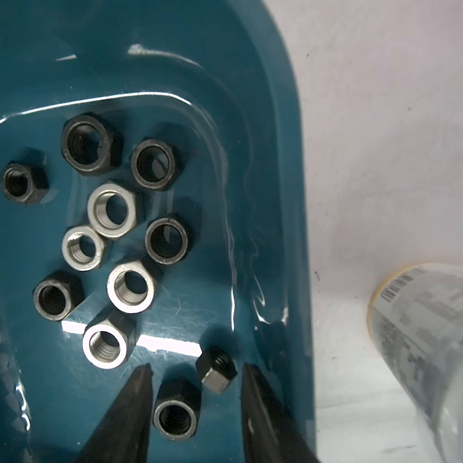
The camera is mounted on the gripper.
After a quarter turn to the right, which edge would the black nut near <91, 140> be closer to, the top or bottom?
Top.
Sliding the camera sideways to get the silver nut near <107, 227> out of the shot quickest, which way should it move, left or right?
Right.
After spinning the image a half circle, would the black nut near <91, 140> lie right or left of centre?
Right.
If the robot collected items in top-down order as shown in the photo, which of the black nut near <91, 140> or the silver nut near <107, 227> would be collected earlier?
The black nut.
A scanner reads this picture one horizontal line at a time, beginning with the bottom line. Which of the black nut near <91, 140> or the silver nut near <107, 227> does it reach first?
The silver nut.
